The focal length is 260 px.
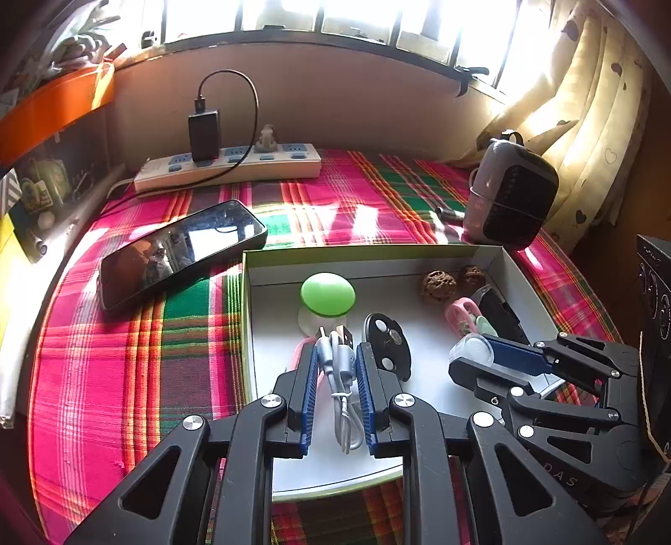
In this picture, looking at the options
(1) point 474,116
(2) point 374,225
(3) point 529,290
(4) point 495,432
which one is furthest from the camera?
(1) point 474,116

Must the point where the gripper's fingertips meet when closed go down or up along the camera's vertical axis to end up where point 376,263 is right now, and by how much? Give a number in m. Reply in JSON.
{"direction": "up", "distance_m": 0.051}

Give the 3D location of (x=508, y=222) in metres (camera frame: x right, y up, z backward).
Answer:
(0.202, 0.073, -0.247)

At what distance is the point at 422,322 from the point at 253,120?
1.401 ft

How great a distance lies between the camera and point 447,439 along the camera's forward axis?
0.063 metres

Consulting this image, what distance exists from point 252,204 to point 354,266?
147 mm

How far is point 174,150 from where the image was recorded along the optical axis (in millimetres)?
366

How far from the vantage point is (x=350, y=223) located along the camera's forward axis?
0.259m

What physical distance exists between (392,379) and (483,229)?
245 millimetres

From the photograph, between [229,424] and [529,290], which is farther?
[529,290]

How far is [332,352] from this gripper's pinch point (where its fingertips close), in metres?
0.012

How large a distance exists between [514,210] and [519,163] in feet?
0.190

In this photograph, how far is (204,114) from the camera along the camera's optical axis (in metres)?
0.235

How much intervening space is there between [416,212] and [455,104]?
338 mm

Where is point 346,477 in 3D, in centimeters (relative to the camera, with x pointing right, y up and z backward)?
(0.6, -10.5, -11.3)

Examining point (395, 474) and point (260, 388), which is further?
point (260, 388)

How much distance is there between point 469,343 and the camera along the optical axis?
0.146 meters

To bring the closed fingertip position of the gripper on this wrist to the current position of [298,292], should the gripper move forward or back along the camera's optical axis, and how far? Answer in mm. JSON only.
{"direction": "forward", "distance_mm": 59}

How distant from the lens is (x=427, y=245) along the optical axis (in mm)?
198

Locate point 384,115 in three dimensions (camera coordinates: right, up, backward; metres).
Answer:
(0.095, 0.326, -0.415)

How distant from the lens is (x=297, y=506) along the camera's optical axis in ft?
0.325

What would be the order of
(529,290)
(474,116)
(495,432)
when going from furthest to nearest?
(474,116) > (529,290) > (495,432)

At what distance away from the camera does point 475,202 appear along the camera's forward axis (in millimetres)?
253

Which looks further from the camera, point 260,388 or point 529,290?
point 529,290

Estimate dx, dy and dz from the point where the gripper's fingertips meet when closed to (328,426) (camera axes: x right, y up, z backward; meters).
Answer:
(-0.004, -0.045, -0.001)

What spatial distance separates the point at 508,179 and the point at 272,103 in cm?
38.8

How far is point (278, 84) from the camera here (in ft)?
1.108
